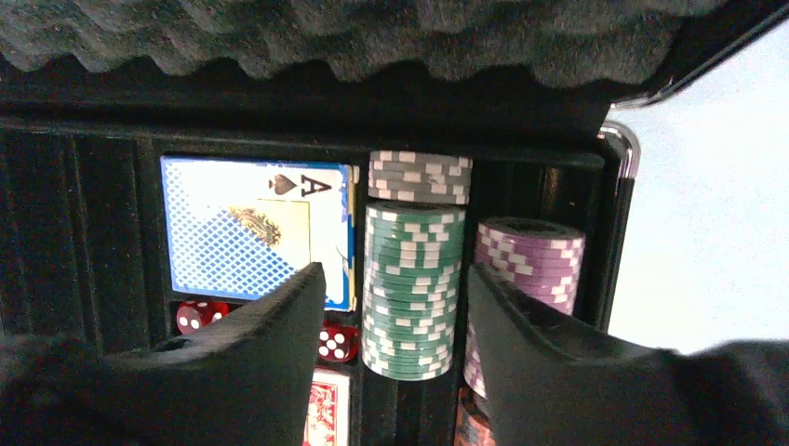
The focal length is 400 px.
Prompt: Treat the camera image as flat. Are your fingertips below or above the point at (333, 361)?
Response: Above.

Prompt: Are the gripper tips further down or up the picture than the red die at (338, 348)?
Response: Up.

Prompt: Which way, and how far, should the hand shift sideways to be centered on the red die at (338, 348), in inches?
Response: 1.0 inches to the left.

